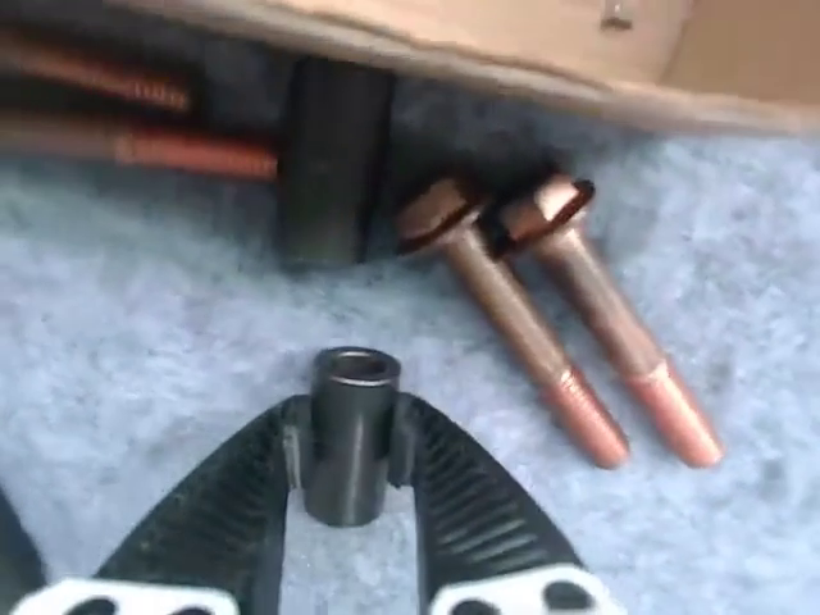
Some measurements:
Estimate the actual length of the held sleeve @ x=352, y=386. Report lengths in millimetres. Approximately 36 millimeters.
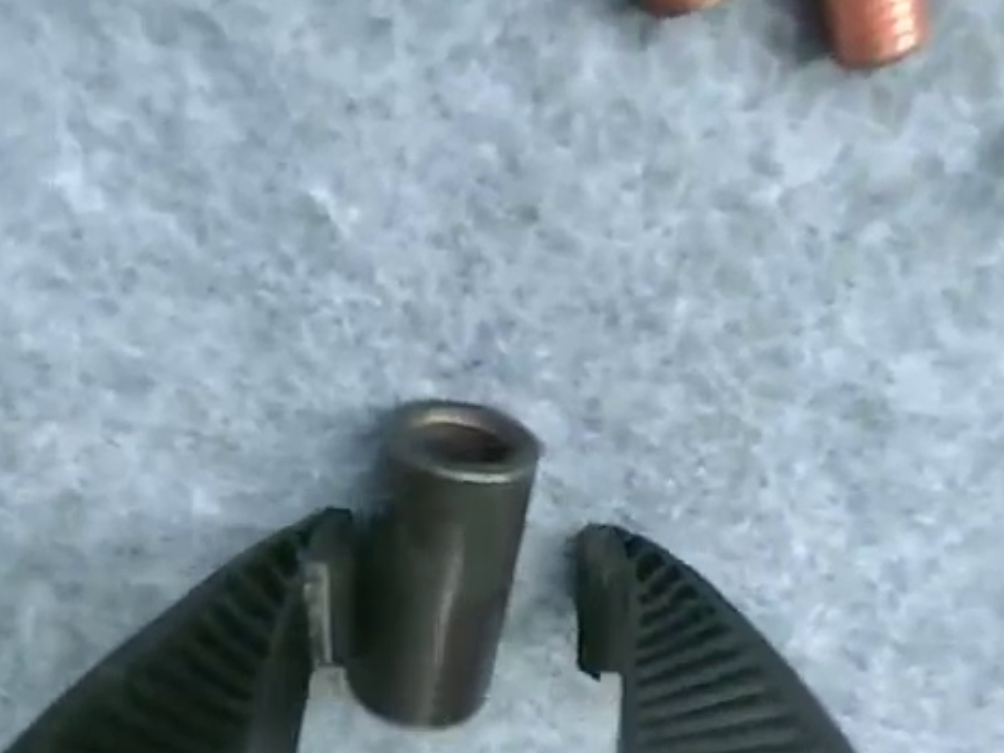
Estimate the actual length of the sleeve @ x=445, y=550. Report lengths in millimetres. Approximately 37 millimeters.
